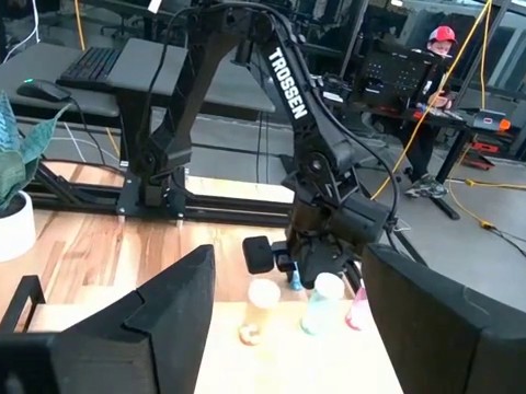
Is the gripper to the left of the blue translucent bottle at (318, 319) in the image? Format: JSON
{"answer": true}
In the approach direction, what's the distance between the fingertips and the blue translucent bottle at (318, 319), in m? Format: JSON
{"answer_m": 0.185}
